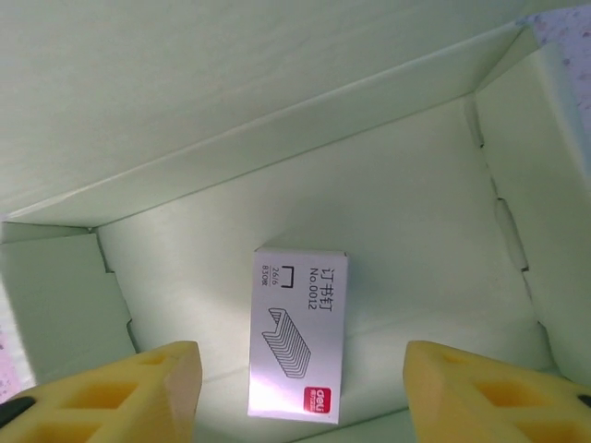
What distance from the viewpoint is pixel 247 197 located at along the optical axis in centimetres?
13.1

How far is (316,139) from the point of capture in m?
0.120

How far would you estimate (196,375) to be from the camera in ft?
0.300

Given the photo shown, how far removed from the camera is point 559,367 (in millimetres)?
123

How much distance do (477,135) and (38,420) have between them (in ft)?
0.456

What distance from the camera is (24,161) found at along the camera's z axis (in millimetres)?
77

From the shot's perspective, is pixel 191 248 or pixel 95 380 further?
pixel 191 248

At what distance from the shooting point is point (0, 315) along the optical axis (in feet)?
0.317

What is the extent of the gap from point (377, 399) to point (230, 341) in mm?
58

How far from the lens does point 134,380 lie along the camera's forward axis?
0.072 meters

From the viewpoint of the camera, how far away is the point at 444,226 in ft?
0.414

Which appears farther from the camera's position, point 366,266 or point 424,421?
point 366,266

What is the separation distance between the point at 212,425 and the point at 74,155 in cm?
10.8

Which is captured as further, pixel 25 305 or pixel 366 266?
pixel 366 266

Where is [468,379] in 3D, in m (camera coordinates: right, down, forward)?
(0.034, 0.030, 0.070)

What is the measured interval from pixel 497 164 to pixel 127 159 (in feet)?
0.368

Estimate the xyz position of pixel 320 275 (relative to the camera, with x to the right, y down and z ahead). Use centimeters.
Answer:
(0.7, 1.6, 11.3)
